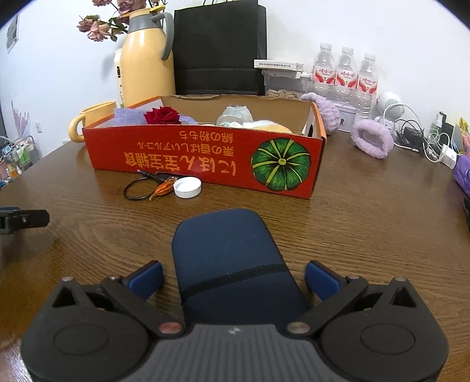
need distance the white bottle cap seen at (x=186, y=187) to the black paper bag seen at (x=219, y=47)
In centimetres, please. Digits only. 45.8
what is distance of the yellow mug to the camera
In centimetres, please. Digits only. 39.2
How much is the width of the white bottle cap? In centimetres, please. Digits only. 3.1
